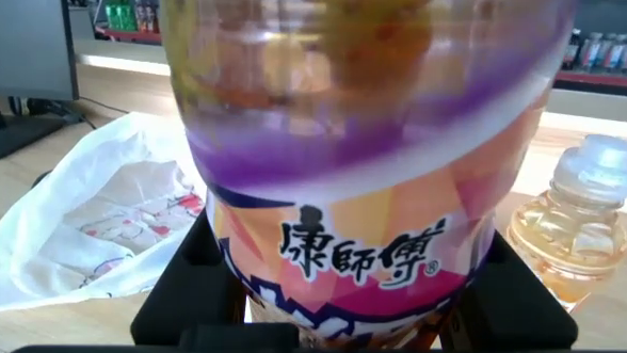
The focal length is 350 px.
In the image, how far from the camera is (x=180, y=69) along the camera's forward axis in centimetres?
6.2

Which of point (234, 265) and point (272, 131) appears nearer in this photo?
point (272, 131)

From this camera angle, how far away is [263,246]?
69mm

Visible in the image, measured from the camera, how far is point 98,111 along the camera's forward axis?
832 millimetres

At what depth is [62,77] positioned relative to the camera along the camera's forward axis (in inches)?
25.10

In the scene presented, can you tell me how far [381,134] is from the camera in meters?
0.055

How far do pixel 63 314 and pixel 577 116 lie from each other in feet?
2.074

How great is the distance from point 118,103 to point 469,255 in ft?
2.940

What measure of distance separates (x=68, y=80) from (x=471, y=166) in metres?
0.767

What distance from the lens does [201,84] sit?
60 millimetres

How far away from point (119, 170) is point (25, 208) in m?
0.154

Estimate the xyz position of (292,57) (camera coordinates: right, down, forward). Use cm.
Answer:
(-0.3, -1.7, 5.1)

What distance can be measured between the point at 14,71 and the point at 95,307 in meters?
0.546

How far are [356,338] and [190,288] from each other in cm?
3.8

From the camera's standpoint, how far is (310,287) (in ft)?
0.229

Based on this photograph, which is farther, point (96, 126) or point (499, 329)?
point (96, 126)

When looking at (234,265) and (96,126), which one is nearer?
(234,265)

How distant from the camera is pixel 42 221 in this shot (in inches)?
16.95

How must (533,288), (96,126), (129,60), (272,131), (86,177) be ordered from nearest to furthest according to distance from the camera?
(272,131), (533,288), (86,177), (129,60), (96,126)

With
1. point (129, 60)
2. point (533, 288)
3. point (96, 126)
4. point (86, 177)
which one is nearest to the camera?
point (533, 288)

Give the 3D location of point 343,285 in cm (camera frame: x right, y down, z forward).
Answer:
(0.6, 2.1, 6.8)

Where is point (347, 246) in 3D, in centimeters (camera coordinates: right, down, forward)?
(0.6, 1.3, 6.4)

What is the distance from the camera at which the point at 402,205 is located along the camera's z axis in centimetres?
6.1
